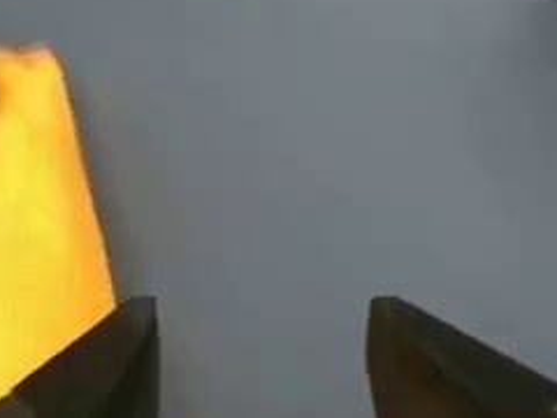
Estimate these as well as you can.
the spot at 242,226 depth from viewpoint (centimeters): 19.7
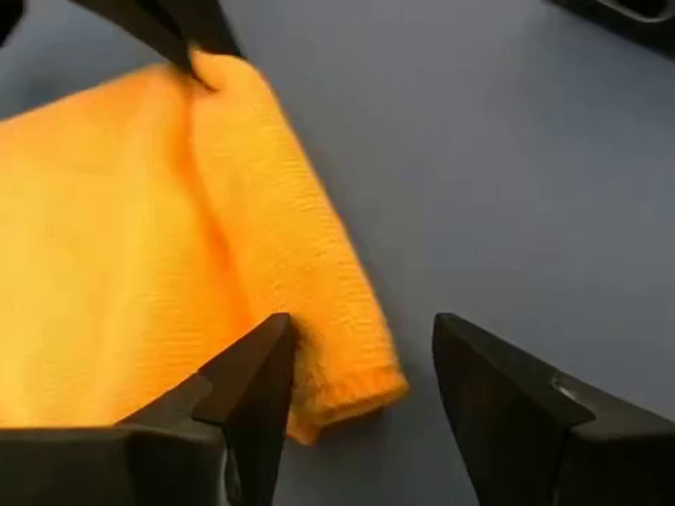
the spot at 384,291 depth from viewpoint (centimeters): 12.8
